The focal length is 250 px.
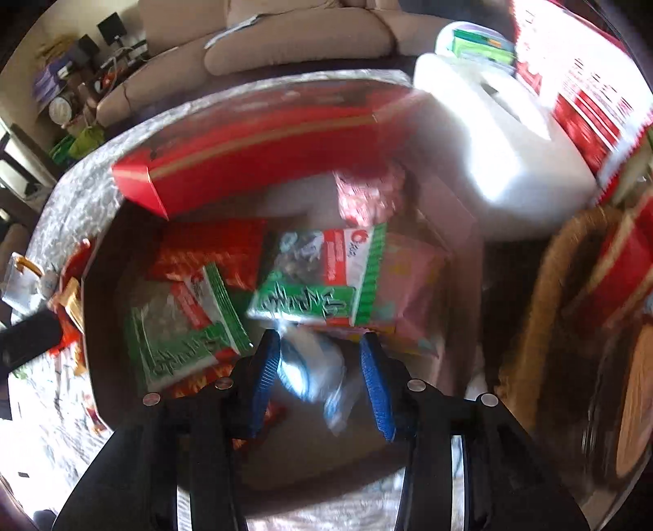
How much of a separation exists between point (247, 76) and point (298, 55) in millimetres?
190

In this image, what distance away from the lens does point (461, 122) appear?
0.125 m

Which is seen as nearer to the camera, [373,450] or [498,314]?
[373,450]

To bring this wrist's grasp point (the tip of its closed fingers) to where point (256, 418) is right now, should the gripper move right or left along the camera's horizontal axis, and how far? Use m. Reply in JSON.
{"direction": "left", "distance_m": 0.022}

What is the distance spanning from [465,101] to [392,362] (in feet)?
0.562

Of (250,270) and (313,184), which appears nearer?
(250,270)

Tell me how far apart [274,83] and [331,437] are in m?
0.443

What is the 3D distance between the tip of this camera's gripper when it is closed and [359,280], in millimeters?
37

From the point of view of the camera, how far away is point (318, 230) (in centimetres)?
16.5

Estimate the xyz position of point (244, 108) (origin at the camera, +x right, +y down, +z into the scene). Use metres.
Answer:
(-0.048, -0.101, 0.128)

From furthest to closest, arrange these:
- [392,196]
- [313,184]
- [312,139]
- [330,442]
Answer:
[313,184] > [392,196] > [330,442] > [312,139]

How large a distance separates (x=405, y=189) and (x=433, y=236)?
0.037m

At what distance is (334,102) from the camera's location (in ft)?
0.355

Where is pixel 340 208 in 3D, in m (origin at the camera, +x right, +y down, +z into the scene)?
(0.013, -0.042, 0.165)

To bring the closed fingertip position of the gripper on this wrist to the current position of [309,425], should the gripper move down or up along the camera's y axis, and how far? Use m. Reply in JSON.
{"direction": "down", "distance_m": 0.052}

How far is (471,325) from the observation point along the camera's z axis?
0.318 feet

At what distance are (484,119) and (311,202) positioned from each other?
0.456 ft

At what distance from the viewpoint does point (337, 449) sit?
0.115 m

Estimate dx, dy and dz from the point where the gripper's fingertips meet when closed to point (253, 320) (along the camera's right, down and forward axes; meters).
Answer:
(-0.043, -0.006, 0.023)

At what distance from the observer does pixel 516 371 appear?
0.262 ft

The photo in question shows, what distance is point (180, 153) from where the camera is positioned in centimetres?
9.2

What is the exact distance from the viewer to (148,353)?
0.134 metres

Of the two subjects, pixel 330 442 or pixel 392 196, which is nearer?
pixel 330 442

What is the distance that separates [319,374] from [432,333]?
64 millimetres

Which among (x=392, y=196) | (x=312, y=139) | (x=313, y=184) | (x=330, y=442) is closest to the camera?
(x=312, y=139)

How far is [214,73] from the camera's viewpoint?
2.005ft

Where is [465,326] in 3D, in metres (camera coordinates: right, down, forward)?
(0.069, 0.026, 0.104)
